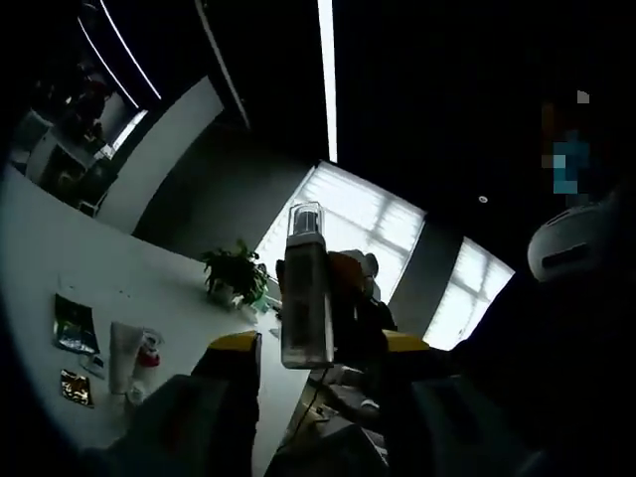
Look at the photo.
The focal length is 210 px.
**Is the 0.5 inches opening of the gripper too small for the tiny bottle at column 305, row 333? Reply YES or NO.**
YES

**Does the potted plant lie closer to the camera than the tiny bottle, or farther from it?**
farther

